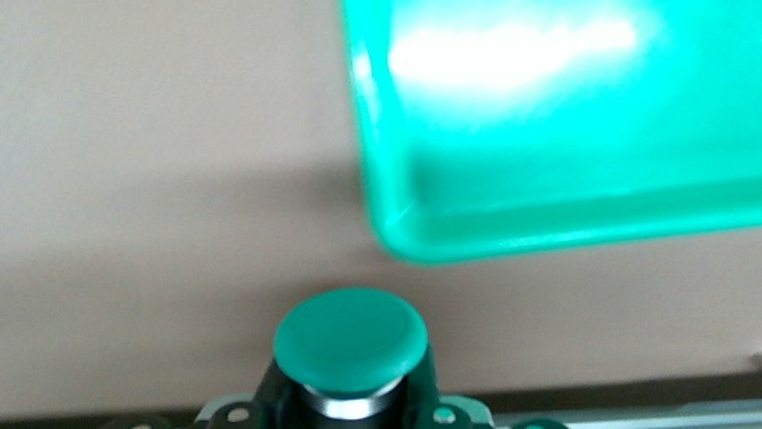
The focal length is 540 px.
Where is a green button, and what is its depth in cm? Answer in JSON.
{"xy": [354, 339], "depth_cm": 13.4}
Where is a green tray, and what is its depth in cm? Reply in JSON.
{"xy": [592, 25], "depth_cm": 27.6}
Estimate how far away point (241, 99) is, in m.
0.289
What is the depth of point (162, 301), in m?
0.306
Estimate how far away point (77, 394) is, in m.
0.316
